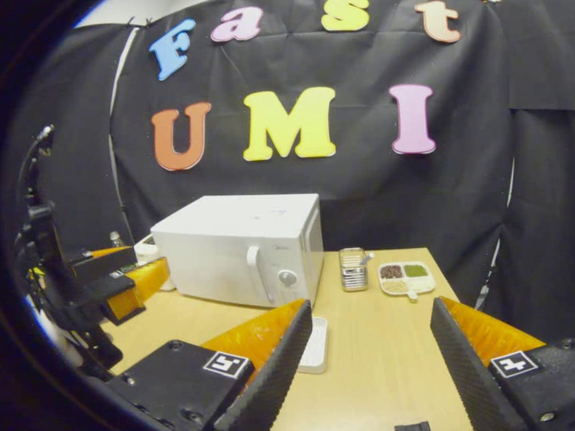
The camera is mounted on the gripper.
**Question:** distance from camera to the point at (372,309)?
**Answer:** 0.549 meters

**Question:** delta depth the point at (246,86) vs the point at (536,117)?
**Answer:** 0.410 meters

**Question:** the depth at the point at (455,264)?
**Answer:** 0.895 meters

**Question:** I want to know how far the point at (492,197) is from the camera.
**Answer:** 0.746 meters

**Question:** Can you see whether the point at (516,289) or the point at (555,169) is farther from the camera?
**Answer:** the point at (516,289)

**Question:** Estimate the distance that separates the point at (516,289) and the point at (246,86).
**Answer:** 1.471 meters

